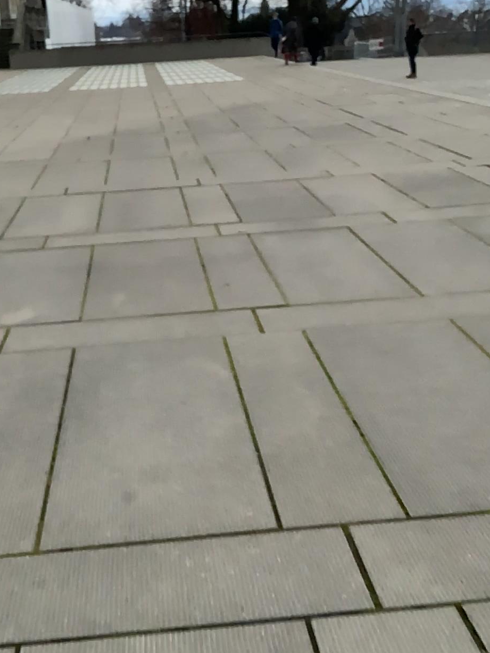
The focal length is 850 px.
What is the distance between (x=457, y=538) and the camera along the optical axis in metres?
2.61

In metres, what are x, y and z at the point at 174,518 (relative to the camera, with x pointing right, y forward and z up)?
(-0.23, 2.75, -0.61)

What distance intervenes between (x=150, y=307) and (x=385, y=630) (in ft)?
9.07

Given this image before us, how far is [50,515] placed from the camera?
2778 mm

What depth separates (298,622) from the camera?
7.44 ft

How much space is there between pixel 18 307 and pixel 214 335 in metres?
1.24

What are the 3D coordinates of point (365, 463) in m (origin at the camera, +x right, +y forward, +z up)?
(0.42, 3.04, -0.47)

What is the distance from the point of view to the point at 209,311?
4627 mm

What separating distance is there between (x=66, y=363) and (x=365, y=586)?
2.05 meters

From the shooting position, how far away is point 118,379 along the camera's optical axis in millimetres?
3818

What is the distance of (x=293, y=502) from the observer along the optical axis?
9.24 feet

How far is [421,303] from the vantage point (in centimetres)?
461

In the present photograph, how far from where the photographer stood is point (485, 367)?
3804mm

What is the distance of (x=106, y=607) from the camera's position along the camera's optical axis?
7.71ft

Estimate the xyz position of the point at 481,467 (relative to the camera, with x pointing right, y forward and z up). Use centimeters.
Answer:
(80, 300, -48)
